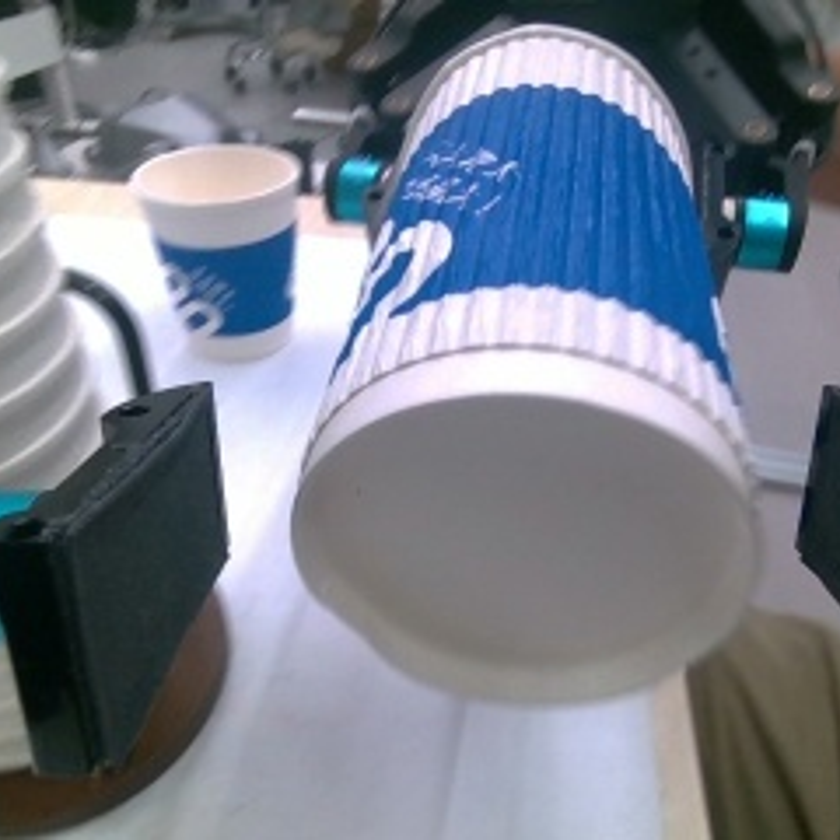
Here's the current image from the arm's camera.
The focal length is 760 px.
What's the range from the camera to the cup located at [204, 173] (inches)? ~15.6 in
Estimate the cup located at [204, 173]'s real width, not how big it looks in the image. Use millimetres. ~62 mm
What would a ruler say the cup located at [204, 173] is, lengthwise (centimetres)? ~11.0 cm
